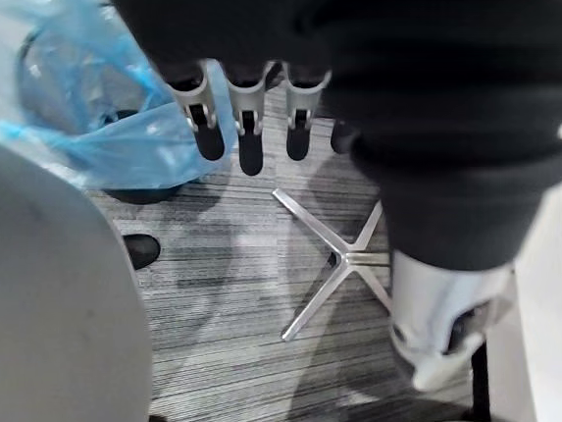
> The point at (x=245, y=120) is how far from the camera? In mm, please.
I'd estimate 147 millimetres.
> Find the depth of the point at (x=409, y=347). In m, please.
Estimated at 0.072 metres.
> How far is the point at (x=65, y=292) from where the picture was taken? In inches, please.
4.4 inches or so.
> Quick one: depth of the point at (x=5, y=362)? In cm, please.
8.4 centimetres from the camera.
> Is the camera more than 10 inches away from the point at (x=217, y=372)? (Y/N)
Y
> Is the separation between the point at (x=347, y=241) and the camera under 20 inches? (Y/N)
N
